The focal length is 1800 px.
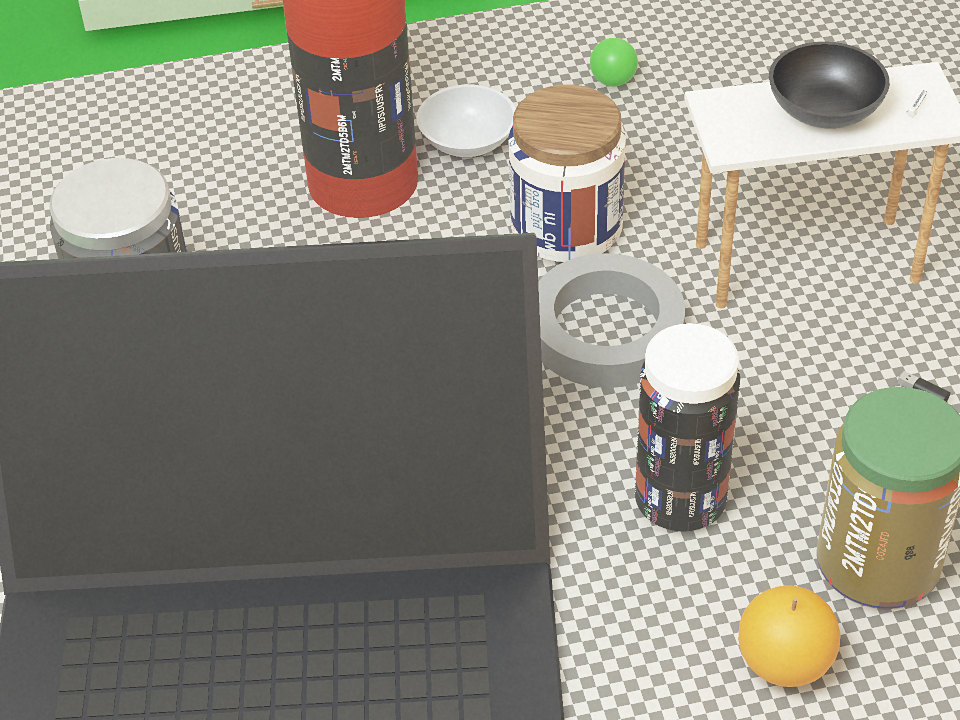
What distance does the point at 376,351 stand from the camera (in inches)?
43.88

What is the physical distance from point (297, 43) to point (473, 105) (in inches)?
8.51

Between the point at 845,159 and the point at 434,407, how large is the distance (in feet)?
1.58

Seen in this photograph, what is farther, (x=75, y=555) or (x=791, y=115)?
(x=791, y=115)

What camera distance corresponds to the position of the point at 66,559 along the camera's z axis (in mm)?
1149

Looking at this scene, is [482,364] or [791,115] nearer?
[482,364]

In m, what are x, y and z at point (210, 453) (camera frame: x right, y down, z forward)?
(-0.169, 0.059, 1.131)

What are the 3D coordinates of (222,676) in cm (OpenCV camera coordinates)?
(-15.8, 19.4, 110.6)

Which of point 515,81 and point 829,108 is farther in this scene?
point 515,81

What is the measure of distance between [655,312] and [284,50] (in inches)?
17.51

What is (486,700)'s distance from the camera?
1088 mm

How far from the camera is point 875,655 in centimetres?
111.6

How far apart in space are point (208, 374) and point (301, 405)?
0.199ft

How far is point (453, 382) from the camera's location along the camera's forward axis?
3.679ft

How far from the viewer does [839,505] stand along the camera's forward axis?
3.586 feet

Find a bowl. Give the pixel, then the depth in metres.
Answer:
(828, 83), 1.261 metres

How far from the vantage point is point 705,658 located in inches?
44.05

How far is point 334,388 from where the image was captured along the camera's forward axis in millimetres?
1121
